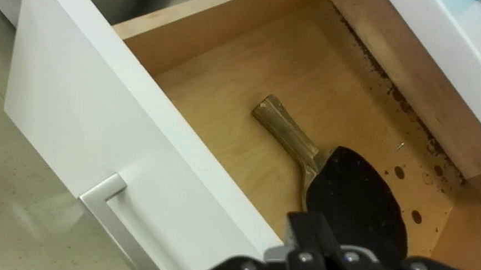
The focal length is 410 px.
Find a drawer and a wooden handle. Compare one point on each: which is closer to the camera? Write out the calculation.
Drawer: at (133, 94), depth ~ 22.9 cm
Wooden handle: at (272, 114), depth ~ 44.3 cm
Depths: 22.9 < 44.3
Closer to the camera: drawer
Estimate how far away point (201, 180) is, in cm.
23.2
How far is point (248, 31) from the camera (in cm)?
50.0
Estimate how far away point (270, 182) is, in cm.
43.4
